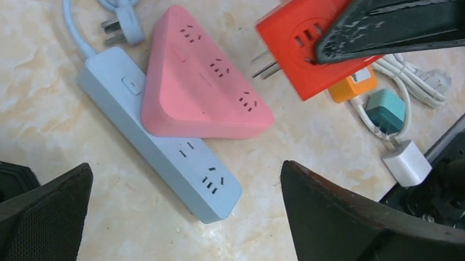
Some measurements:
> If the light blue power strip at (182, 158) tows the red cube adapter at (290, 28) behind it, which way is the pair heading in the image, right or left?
left
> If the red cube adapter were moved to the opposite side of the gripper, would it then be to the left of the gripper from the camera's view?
yes
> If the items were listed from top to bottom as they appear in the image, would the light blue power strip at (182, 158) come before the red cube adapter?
no
